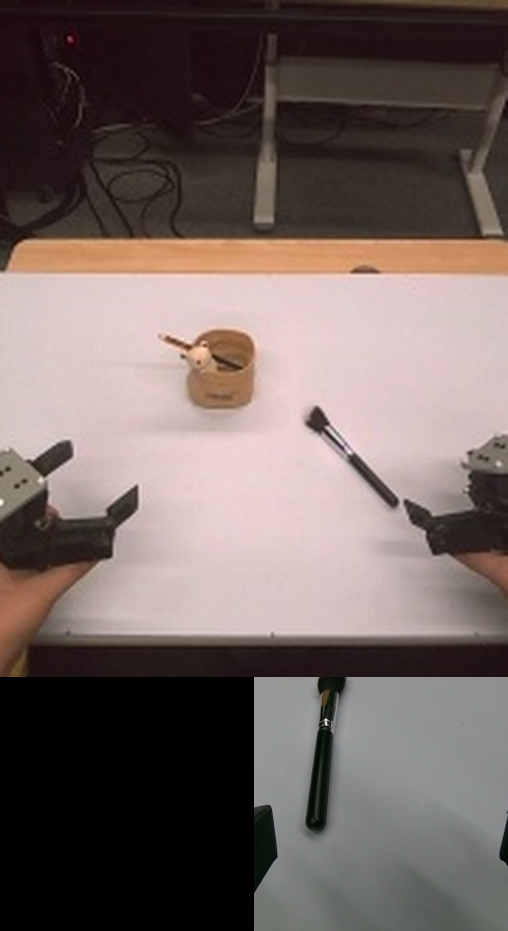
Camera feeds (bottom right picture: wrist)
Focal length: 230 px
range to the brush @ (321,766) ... 14cm
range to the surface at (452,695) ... 21cm
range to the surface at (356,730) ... 18cm
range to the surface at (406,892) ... 12cm
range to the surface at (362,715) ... 19cm
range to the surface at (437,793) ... 15cm
